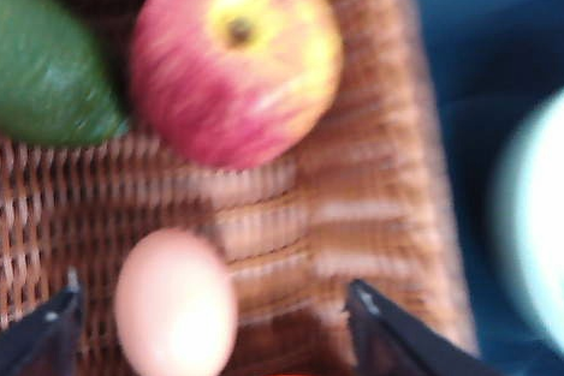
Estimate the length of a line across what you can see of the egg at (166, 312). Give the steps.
Real size: about 4.5 cm
Endpoints: (114, 312), (237, 312)
Size in the image = 237 - 114 = 123 px
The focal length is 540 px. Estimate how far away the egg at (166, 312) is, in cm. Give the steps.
Depth = focal length * real size / size in the image = 540 * 4.5 / 123 = 19.8 cm
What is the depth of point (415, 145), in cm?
19.1
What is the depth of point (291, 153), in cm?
23.7
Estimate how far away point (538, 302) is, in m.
0.200
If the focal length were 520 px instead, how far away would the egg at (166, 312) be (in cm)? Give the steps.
Depth = focal length * real size / size in the image = 520 * 4.5 / 123 = 19.0 cm
